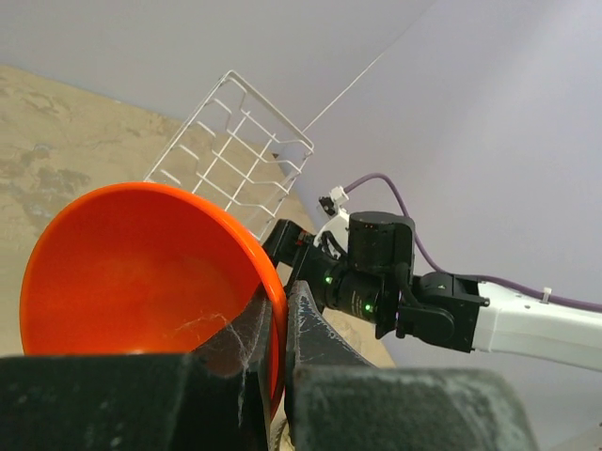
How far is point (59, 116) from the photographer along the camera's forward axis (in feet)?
1.614

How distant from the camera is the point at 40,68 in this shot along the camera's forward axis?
0.507 meters

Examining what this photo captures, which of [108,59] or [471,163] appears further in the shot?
[471,163]

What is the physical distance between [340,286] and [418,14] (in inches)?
26.97

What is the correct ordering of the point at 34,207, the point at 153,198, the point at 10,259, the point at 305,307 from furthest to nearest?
the point at 34,207, the point at 10,259, the point at 153,198, the point at 305,307

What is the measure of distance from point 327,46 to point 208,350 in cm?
77.8

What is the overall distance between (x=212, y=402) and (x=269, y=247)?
1.298 ft

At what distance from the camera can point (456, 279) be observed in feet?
1.253

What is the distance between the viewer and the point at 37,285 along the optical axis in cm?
14.7

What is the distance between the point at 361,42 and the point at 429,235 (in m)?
0.439

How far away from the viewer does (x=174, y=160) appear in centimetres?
62.4

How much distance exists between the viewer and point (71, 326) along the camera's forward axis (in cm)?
15.9

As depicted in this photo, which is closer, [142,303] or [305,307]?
[305,307]

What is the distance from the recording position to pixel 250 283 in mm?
156

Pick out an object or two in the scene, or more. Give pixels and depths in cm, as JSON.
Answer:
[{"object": "orange bowl", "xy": [141, 282], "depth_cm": 17.3}, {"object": "rack", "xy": [235, 150], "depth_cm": 80.5}]

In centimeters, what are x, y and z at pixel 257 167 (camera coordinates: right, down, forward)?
(-11.1, -14.0, 83.9)

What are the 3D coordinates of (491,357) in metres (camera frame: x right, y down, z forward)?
(0.355, 0.246, 0.692)

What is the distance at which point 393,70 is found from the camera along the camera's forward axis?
32.48 inches
